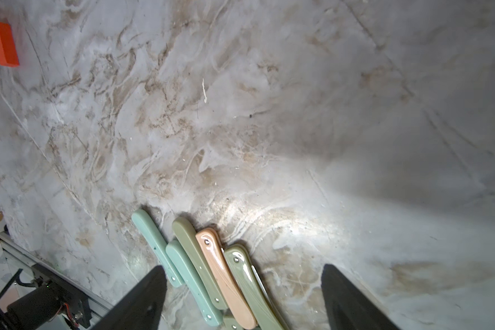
**Tell me how much farther the gripper must advance to line up with the sage green knife at pixel <184, 230>.**
Roughly 8.4cm

**How much do the fingers need to go left or right to get in line with the sage green knife at pixel <184, 230>?**
Left 6.3cm

